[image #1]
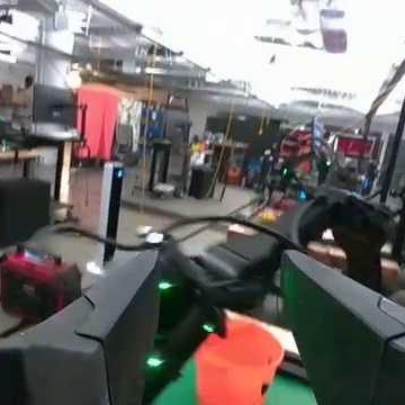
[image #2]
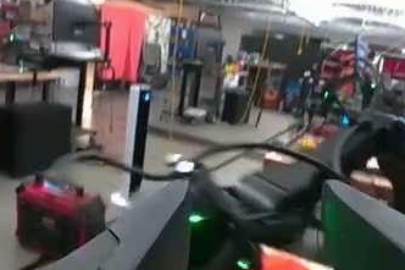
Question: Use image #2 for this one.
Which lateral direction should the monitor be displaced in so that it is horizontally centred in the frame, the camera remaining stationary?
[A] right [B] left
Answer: A

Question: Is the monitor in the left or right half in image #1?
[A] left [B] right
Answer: A

